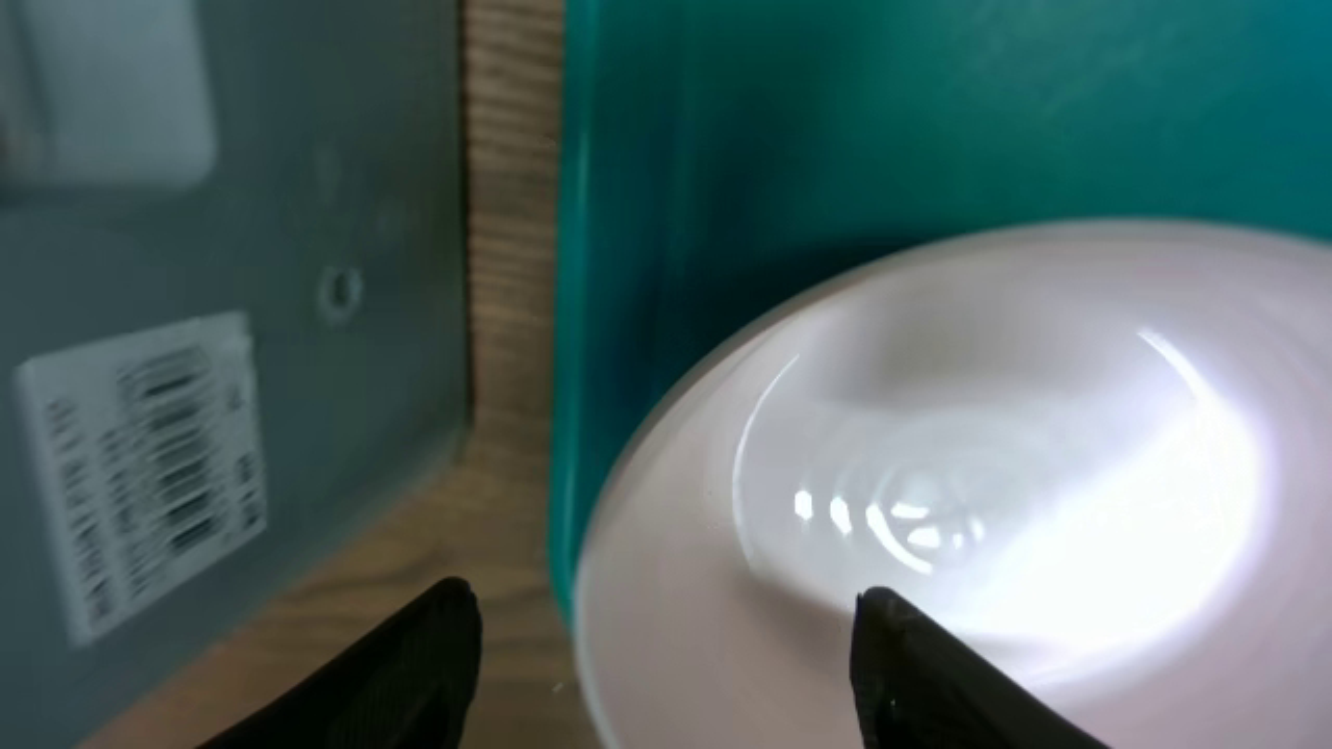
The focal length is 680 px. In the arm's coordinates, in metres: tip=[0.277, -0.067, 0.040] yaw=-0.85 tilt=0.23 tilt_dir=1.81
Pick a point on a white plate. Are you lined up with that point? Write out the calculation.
White plate: at (1089, 367)
Going straight down, the gripper lands at: (711, 461)
Gap right in the picture ≈ 0.062 m
Gap up in the picture ≈ 0.030 m
Picture right, in the arm's axes = (cos(yaw), sin(yaw)) = (cos(-0.85), sin(-0.85)) = (0.660, -0.751)
Picture up, in the arm's axes = (-sin(yaw), cos(yaw)) = (0.751, 0.660)
Move = gap right × picture right + gap up × picture up = 0.062 × (0.660, -0.751) + 0.030 × (0.751, 0.660) = (0.063, -0.027) m
Goal = tip + move = (0.277, -0.067) + (0.063, -0.027) = (0.340, -0.094) m
Distance to move = √(0.063² + (-0.027)²) = 0.069 m
Lined up (within 0.02 m)? 0.069 ≥ 0.02, so no
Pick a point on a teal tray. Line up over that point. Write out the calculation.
Teal tray: at (802, 134)
Going straight down, the gripper lands at: (711, 461)
Gap right in the picture ≈ 0.014 m
Gap up in the picture ≈ 0.064 m
Picture right, in the arm's axes = (cos(yaw), sin(yaw)) = (cos(-0.85), sin(-0.85)) = (0.660, -0.751)
Picture up, in the arm's axes = (-sin(yaw), cos(yaw)) = (0.751, 0.660)
Move = gap right × picture right + gap up × picture up = 0.014 × (0.660, -0.751) + 0.064 × (0.751, 0.660) = (0.057, 0.032) m
Goal = tip + move = (0.277, -0.067) + (0.057, 0.032) = (0.334, -0.035) m
Distance to move = √(0.057² + 0.032²) = 0.065 m
Lined up before moving (within 0.02 m)? 0.065 ≥ 0.02, so no
